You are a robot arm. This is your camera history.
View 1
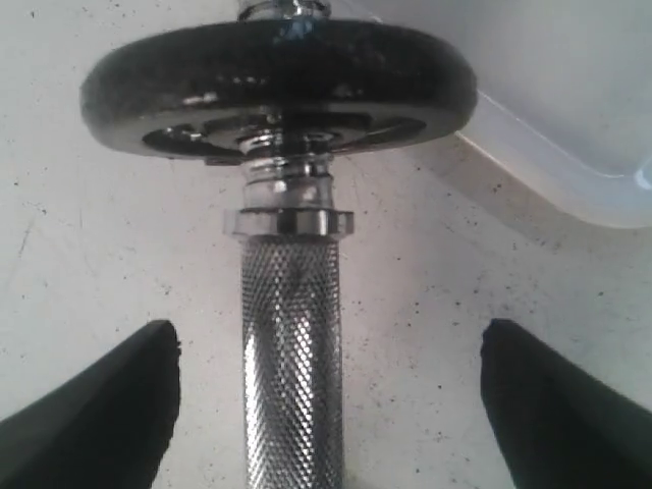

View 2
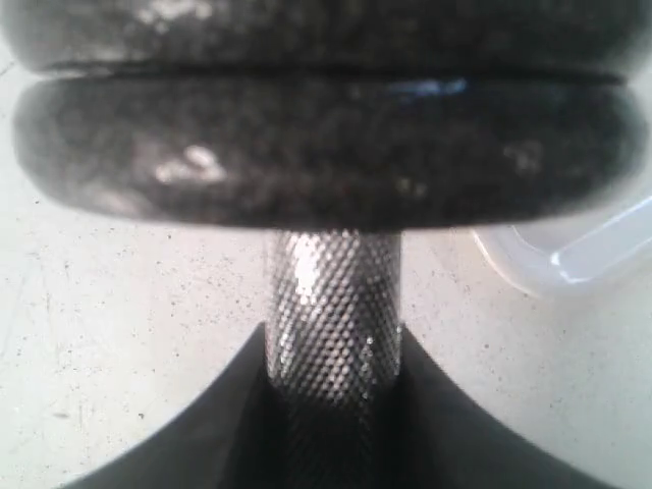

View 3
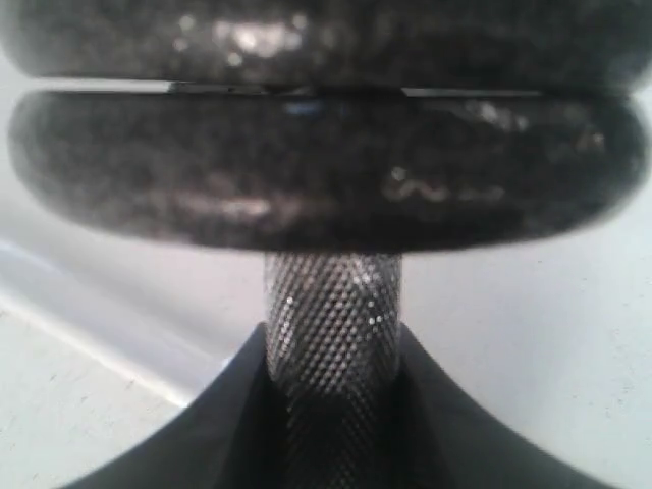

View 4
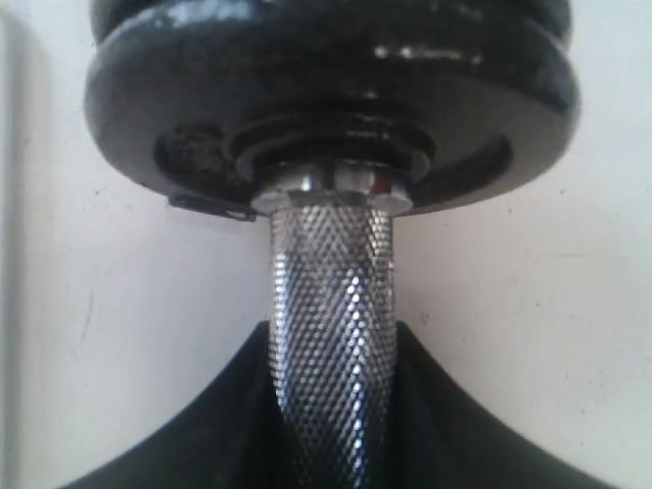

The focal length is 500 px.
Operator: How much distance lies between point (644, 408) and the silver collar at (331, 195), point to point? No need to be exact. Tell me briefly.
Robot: approx 105mm
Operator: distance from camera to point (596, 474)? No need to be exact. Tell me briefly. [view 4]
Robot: 127mm from the camera.
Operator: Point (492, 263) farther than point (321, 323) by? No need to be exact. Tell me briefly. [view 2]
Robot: That's about 114mm.
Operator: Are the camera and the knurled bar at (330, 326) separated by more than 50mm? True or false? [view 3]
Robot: True
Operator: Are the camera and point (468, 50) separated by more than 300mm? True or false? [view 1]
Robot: False
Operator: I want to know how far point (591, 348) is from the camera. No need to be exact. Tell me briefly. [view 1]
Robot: It's about 165mm away.
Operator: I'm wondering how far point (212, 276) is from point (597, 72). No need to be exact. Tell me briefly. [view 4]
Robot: Looks like 122mm.
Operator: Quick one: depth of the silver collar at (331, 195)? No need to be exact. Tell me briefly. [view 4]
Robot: Somewhere near 81mm.
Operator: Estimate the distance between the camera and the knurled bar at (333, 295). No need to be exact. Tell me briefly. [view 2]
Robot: The camera is 79mm from the knurled bar at (333, 295).
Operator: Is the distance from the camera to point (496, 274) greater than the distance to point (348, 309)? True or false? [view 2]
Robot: True
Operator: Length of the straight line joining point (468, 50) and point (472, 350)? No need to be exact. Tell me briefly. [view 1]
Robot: About 101mm.
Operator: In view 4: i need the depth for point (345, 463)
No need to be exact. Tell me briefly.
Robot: Roughly 81mm from the viewpoint.
